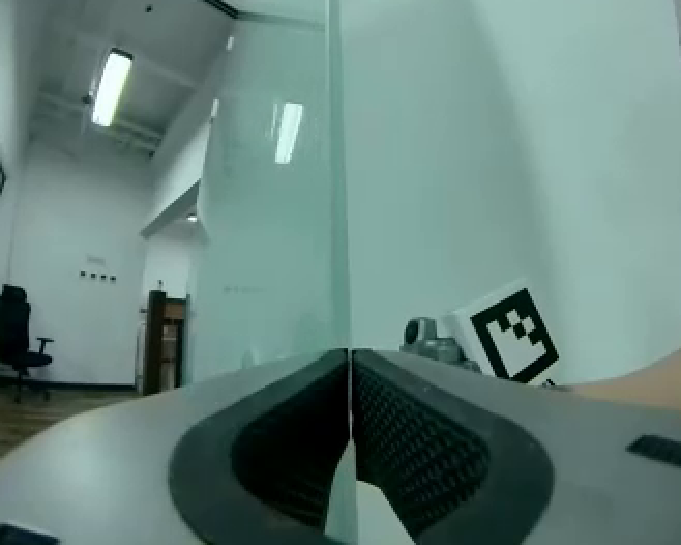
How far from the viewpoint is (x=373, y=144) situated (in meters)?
0.786

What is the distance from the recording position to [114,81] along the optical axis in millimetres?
1847

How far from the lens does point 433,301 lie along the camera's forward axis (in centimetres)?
64.6

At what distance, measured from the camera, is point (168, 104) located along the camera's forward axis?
296.8 cm

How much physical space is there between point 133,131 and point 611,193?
4392 mm

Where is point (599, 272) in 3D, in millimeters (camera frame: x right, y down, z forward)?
(428, 20, 438)

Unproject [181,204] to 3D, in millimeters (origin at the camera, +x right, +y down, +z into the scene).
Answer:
(-1420, -560, 2556)

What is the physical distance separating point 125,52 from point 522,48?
2.542 metres

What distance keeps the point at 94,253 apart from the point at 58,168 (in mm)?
1096

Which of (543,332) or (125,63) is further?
(125,63)

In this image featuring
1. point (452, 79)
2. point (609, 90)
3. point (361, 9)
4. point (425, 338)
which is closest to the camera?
point (425, 338)

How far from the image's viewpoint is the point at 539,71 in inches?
19.12

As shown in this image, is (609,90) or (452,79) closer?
(609,90)

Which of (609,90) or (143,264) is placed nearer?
(609,90)

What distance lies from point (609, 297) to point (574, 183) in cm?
20.5

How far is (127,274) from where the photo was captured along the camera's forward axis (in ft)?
11.284

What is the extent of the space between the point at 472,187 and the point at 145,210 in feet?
13.443

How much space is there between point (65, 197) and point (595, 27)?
14.765 ft

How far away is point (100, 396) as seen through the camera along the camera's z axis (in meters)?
3.076

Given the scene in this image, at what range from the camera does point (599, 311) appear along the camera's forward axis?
437 millimetres

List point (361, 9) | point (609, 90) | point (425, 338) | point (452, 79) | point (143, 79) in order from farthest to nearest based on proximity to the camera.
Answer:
point (143, 79) → point (361, 9) → point (452, 79) → point (609, 90) → point (425, 338)

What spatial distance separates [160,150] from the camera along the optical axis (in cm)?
329.4

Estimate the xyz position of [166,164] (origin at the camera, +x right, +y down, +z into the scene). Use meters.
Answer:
(-1.887, -1.085, 2.967)
